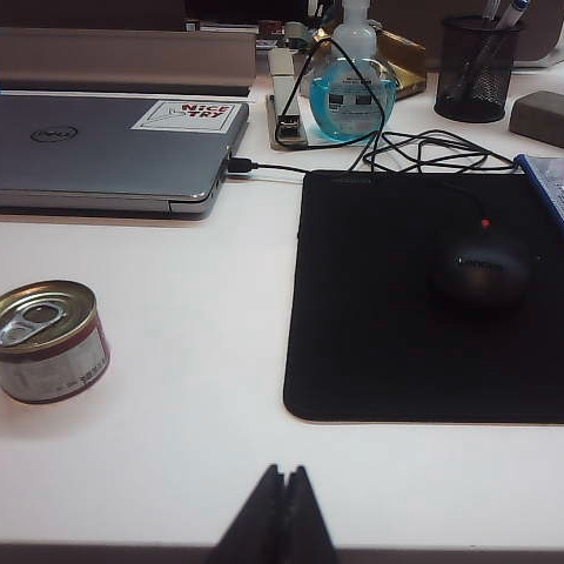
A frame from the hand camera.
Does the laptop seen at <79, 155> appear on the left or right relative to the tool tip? left
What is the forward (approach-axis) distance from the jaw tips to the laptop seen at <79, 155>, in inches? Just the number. 15.0
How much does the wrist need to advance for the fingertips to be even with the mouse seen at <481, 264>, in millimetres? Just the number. 222
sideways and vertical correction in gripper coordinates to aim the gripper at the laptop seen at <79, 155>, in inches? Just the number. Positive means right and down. -8.7, 2.7
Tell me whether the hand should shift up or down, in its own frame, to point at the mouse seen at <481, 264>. down
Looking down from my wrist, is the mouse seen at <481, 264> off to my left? no
